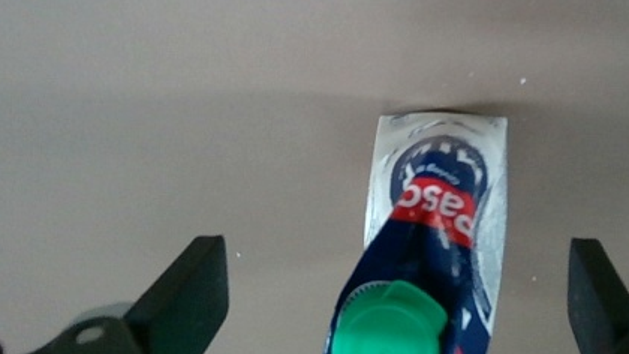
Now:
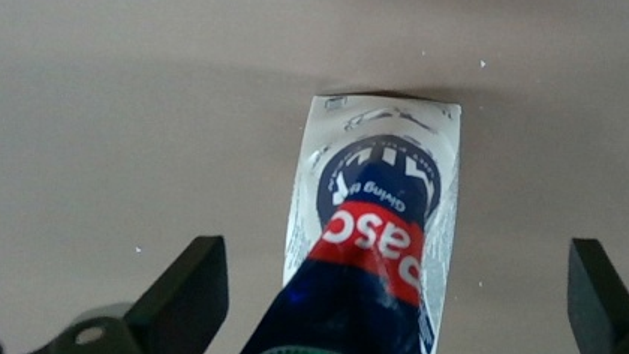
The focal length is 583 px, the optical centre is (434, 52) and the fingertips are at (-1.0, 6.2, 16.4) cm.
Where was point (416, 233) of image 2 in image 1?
[467, 200]
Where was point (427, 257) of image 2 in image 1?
[482, 240]
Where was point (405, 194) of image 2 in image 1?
[458, 173]
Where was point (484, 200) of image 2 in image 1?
[531, 202]
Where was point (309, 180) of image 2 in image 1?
[382, 178]
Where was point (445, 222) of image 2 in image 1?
[496, 215]
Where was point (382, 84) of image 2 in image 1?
[438, 103]
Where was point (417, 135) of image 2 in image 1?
[467, 136]
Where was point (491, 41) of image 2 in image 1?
[529, 60]
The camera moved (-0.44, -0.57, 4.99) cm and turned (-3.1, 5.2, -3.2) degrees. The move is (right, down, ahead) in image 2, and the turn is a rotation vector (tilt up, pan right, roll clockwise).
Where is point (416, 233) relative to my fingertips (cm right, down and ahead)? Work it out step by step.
In image 1: (467, 200)
Lens distortion: small
With the camera's turn undone = (467, 200) rotated by (3.1, -5.2, 3.2) degrees = (407, 167)
Parallax in y = 167 − 233 = -66 px
Pixels from centre = 167 − 52 = 115 px
Depth = (focal length × move down − pixels from centre × move ahead) ÷ parallax = (583 × (-0.57) − 115 × 4.99) ÷ (-66) = (-332.31 − 573.85) ÷ (-66) = -906.16 ÷ (-66) = 13.7 cm
Right of the camera = (x − centre x) × depth ÷ focal length = (416 − 434) × 13.7 ÷ 583 = -0.4 cm
Down from the camera = (y − centre y) × depth ÷ focal length = (233 − 52) × 13.7 ÷ 583 = 4.3 cm
Offset = (right, down, depth) − fingertips = (-0.4, 4.3, 13.7) − (-1.0, 6.2, 16.4) = (0.6, -1.9, -2.7) cm
Between the fingers? no
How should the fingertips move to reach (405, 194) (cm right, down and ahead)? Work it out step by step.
In image 1: (458, 173)
Lens distortion: small
With the camera's turn undone = (458, 173) rotated by (3.1, -5.2, 3.2) degrees = (399, 140)
Parallax in y = 140 − 194 = -54 px
Pixels from centre = 140 − 52 = 88 px
Depth = (focal length × move down − pixels from centre × move ahead) ÷ parallax = (583 × (-0.57) − 88 × 4.99) ÷ (-54) = (-332.31 − 439.12) ÷ (-54) = -771.43 ÷ (-54) = 14.3 cm
Right of the camera = (x − centre x) × depth ÷ focal length = (405 − 434) × 14.3 ÷ 583 = -0.7 cm
Down from the camera = (y − centre y) × depth ÷ focal length = (194 − 52) × 14.3 ÷ 583 = 3.5 cm
Offset = (right, down, depth) − fingertips = (-0.7, 3.5, 14.3) − (-1.0, 6.2, 16.4) = (0.3, -2.7, -2.1) cm
Between the fingers? no
